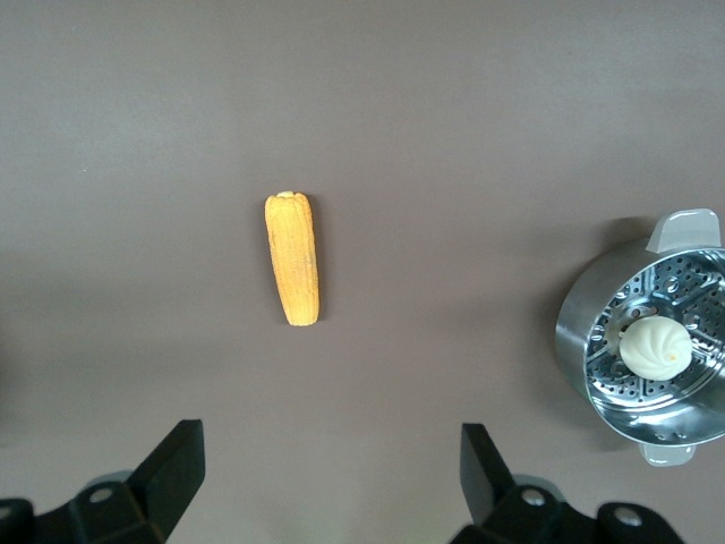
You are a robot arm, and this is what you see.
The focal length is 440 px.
Q: need width of the corn at column 288, row 214
Report lengths in cm. Digits only.
A: 4.8
Q: How far away from the viewer does the corn at column 288, row 214 sit (cm)? Digits only.
A: 47.5
Q: How long is the corn at column 288, row 214, measured along its longest visible side (cm)? Digits only.
A: 15.3
